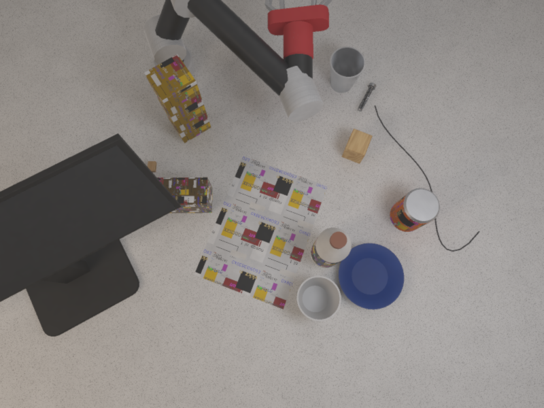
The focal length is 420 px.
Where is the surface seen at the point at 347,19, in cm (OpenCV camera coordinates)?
(19.6, -47.6, 108.4)

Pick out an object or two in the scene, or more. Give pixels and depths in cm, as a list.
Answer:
- monitor (75, 228): 64.5 cm
- can (415, 210): 85.1 cm
- block (357, 146): 93.8 cm
- cup (345, 66): 102.1 cm

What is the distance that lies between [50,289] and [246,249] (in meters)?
0.430

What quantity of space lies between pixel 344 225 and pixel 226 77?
46.6 centimetres

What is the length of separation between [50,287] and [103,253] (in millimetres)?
130

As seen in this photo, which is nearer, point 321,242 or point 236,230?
point 321,242

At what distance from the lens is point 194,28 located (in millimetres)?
1075

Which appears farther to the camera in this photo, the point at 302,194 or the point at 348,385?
the point at 302,194

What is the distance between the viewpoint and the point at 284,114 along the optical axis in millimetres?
1019

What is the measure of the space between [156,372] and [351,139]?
0.655 meters

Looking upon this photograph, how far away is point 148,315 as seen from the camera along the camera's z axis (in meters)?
0.905

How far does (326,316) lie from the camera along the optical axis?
84.5cm

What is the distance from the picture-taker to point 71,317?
89.4 cm

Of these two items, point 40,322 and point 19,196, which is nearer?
point 19,196

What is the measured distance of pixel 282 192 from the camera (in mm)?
972

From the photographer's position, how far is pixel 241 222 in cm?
95.5

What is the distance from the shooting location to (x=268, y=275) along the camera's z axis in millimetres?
927

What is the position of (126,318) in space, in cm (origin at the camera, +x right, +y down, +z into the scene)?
(-31.2, 24.6, 90.4)
